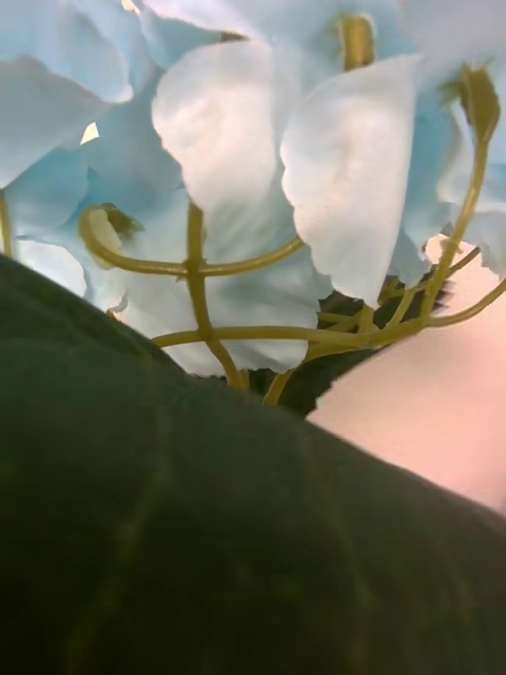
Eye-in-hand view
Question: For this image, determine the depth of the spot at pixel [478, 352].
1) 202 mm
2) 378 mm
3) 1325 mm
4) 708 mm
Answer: 1) 202 mm

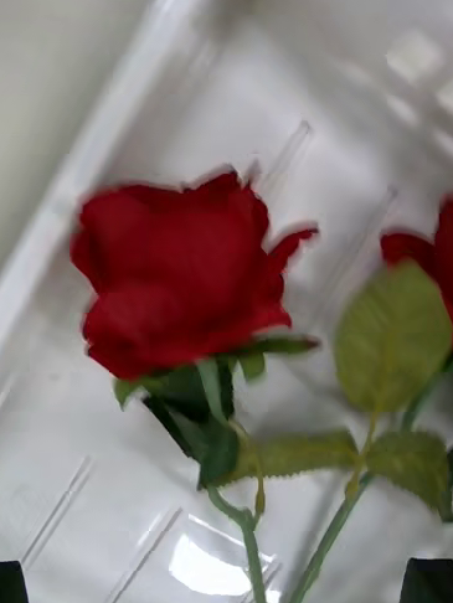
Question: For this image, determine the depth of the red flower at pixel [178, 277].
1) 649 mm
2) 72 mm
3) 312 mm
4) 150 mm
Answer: 4) 150 mm

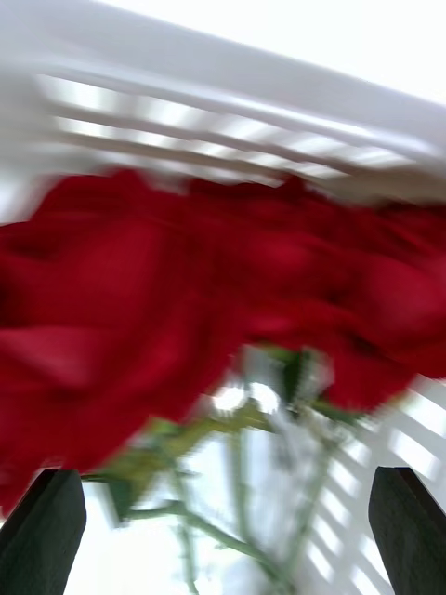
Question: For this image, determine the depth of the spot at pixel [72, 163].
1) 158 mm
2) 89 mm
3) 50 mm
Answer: 1) 158 mm

